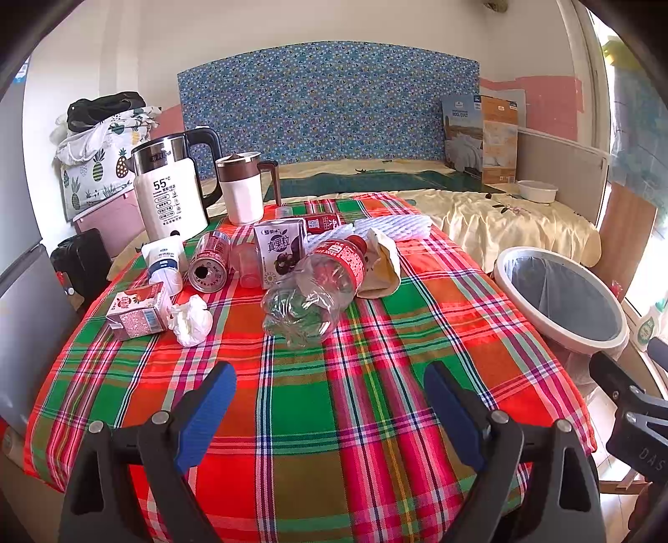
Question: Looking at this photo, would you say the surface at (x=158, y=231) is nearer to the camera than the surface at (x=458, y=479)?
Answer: No.

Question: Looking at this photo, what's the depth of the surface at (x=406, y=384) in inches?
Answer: 6.9 inches.

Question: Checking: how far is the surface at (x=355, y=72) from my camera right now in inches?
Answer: 43.6 inches.

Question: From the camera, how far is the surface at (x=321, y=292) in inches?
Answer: 7.8 inches.

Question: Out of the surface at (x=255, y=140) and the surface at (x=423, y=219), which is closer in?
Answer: The surface at (x=423, y=219).

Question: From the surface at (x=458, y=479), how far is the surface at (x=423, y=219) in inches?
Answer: 12.7 inches.

